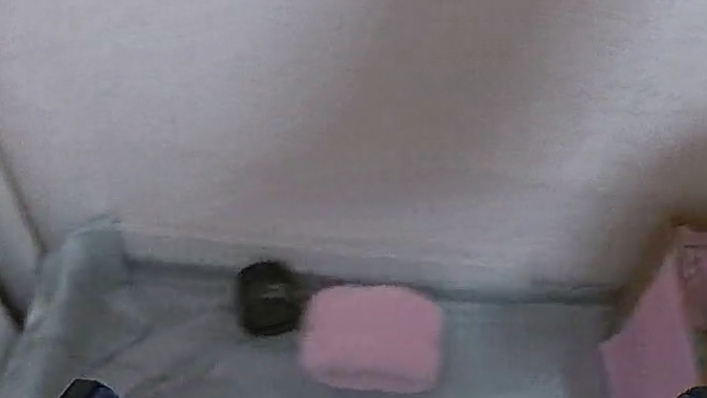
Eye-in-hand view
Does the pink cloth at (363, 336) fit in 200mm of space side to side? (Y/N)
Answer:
Y.
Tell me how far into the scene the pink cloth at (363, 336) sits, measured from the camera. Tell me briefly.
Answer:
Looks like 388mm.
